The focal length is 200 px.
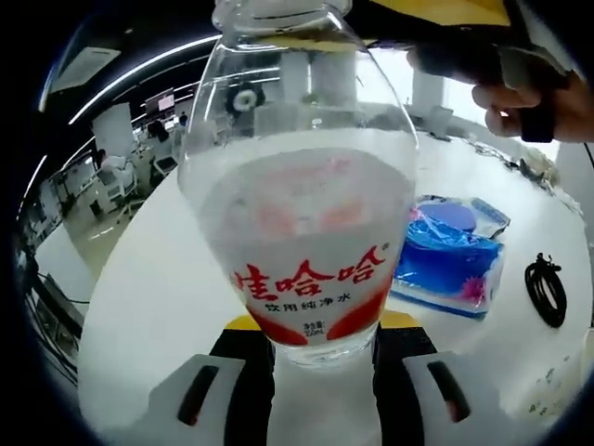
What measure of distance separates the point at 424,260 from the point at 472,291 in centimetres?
6.7

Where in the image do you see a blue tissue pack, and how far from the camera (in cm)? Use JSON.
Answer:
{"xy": [450, 265], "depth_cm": 15.4}

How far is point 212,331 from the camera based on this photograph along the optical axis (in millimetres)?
138

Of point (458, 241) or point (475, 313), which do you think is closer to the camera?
point (475, 313)

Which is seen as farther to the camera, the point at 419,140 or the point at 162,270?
the point at 419,140

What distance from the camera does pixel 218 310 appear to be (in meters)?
0.156

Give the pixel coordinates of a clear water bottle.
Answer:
(305,232)

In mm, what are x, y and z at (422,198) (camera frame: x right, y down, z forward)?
(179, -52, 296)

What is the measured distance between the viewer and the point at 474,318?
128 mm

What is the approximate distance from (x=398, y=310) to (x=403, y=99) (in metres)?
3.557

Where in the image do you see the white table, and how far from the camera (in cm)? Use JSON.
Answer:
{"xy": [167, 297], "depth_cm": 16.0}

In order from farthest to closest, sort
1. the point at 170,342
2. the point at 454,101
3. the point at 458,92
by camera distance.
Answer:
the point at 454,101 → the point at 458,92 → the point at 170,342

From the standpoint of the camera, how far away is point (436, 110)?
5.221 ft

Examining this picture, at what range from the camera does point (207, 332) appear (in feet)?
0.447

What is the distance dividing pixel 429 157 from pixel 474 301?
0.536 m

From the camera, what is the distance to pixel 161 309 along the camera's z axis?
5.78 inches

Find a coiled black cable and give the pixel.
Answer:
[548,290]

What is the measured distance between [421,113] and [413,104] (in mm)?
240

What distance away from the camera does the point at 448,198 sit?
11.63 inches

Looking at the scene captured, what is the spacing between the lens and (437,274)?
0.157 m

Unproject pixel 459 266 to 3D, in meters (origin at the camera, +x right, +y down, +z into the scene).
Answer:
(0.138, 0.036, 0.151)
